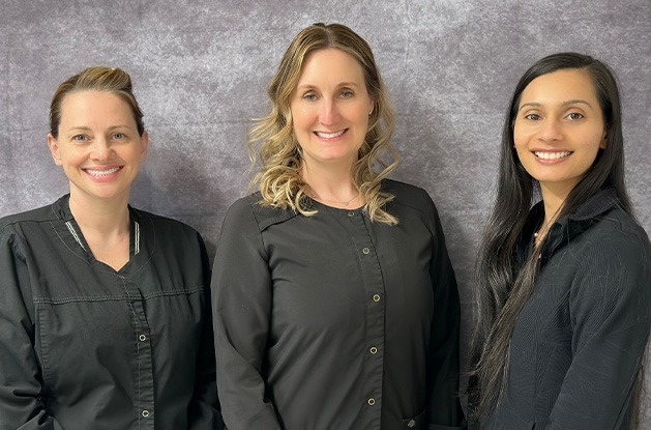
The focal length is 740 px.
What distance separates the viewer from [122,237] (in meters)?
2.55

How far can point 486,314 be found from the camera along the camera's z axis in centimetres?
227

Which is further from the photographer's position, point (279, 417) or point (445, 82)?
point (445, 82)

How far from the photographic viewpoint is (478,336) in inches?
91.8

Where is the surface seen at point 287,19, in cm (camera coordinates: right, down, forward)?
(-14, -72, 272)

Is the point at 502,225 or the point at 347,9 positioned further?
the point at 347,9

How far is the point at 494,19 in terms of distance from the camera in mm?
2580

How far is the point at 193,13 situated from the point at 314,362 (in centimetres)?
142

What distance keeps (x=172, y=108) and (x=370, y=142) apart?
0.84m

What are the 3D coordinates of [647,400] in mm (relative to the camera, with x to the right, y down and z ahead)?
(1151, 662, 2637)

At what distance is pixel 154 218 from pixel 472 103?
1219mm

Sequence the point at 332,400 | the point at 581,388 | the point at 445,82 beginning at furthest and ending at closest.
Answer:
the point at 445,82
the point at 332,400
the point at 581,388

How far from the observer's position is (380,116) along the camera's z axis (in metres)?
2.42

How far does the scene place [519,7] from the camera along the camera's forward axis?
2.56 m

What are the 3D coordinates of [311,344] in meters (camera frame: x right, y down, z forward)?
(-0.04, 0.38, 2.18)

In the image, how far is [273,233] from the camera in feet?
7.38

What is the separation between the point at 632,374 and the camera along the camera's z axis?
1763 mm

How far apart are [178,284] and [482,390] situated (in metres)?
1.07

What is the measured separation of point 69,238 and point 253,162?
66 cm

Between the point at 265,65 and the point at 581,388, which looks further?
the point at 265,65

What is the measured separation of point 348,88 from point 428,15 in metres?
0.57

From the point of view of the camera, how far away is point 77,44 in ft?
9.43

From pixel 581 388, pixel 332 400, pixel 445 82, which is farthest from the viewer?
pixel 445 82
